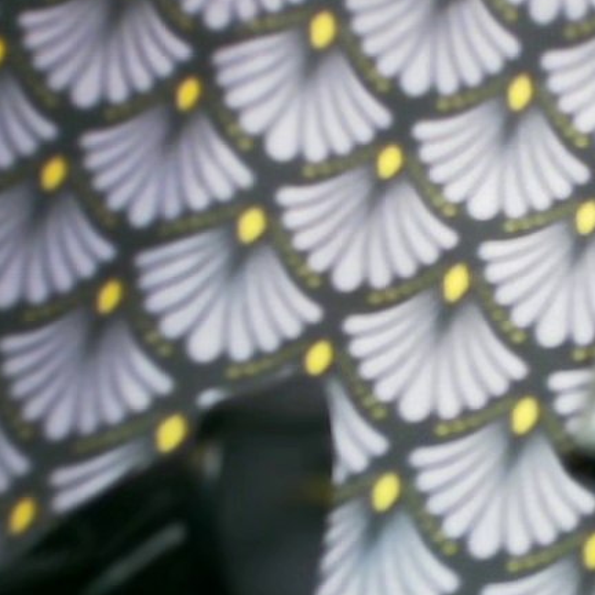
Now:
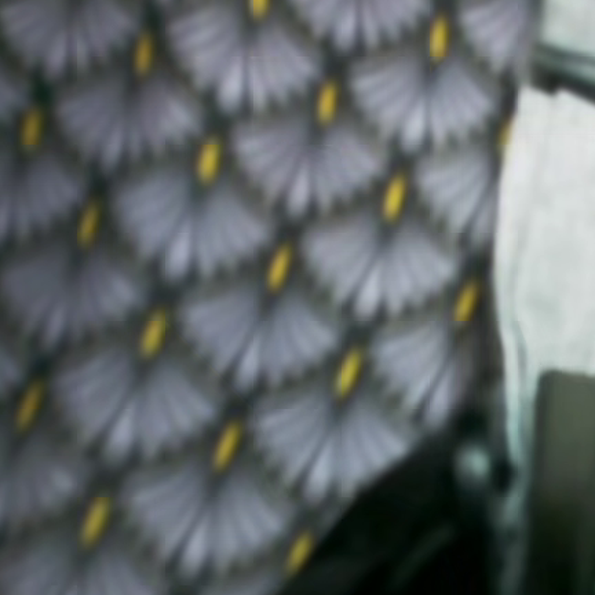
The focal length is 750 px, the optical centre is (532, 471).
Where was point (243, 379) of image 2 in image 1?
hidden
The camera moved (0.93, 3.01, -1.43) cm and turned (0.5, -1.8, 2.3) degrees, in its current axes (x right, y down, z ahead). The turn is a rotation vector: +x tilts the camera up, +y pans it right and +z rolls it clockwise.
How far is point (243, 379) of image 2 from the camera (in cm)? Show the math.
Match in image 1: hidden, so can't triangulate
Depth ≈ 14.7 cm
